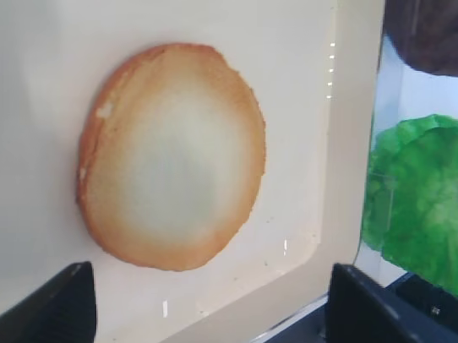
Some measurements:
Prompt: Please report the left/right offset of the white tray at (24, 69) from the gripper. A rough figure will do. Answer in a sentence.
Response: In the left-right direction, the white tray is displaced from the claw by 6 cm to the left.

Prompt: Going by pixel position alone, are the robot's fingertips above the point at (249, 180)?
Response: No.

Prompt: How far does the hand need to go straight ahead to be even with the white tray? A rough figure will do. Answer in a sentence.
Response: For the fingertips to be even with the white tray, the arm must advance 4 cm.

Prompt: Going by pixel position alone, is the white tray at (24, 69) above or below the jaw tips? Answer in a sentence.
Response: The white tray at (24, 69) appears above the jaw tips in the picture.

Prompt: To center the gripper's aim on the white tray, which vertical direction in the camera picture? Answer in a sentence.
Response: Per the wrist feed, pointing the jaws at the white tray needs a move up.

